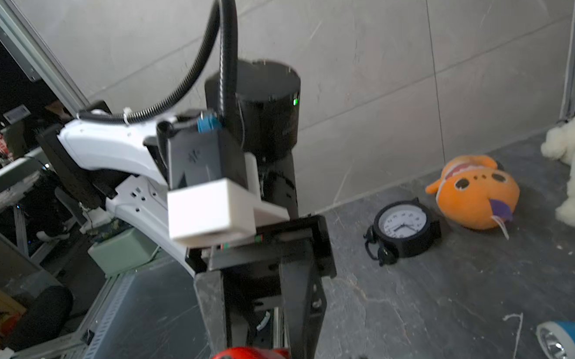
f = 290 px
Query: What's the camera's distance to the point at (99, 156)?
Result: ~13.5in
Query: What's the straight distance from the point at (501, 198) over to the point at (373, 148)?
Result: ~12.8in
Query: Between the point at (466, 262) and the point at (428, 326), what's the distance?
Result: ~4.9in
